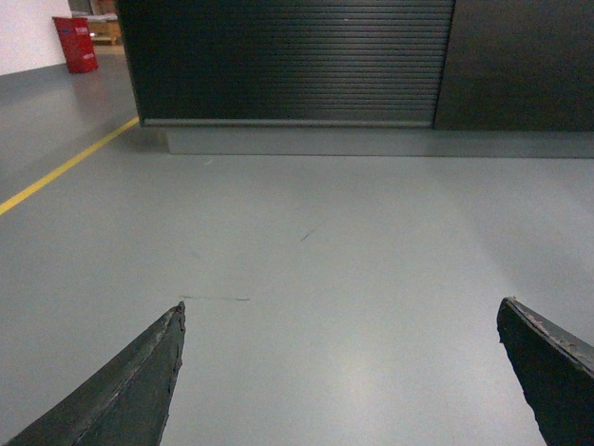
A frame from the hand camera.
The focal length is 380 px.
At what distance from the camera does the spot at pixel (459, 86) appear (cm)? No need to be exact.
Looks like 161 cm.
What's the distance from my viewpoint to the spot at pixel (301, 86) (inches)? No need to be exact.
Maybe 65 in.
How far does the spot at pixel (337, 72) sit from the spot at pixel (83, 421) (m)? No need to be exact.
approx 1.70 m
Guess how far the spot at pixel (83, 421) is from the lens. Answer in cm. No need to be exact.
That's 6 cm.
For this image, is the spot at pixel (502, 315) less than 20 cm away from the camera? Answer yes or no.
yes
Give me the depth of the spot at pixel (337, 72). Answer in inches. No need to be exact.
Estimated at 63 in.
